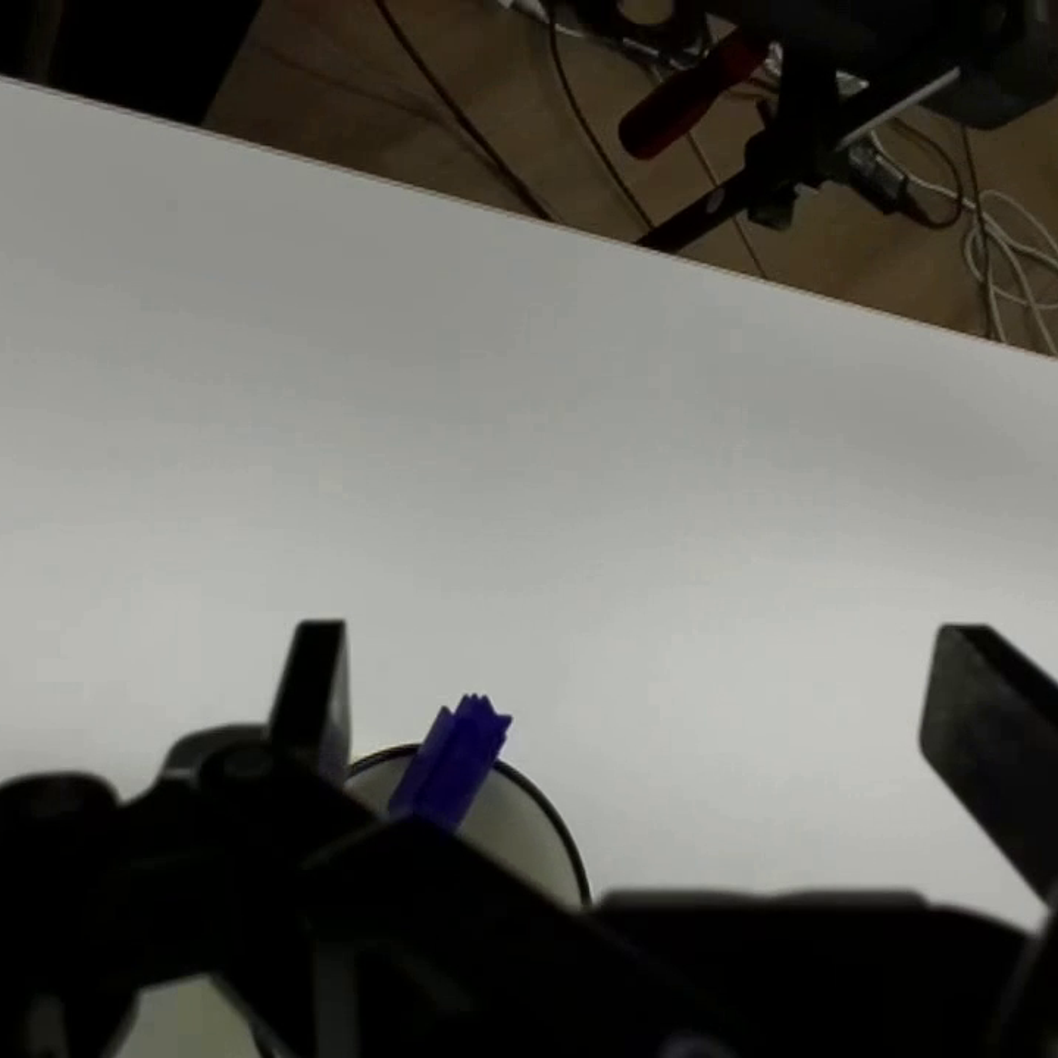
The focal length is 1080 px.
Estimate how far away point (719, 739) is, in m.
0.423
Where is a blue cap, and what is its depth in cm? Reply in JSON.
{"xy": [453, 761], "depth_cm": 25.5}
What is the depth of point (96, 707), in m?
0.322
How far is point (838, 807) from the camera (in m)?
0.444
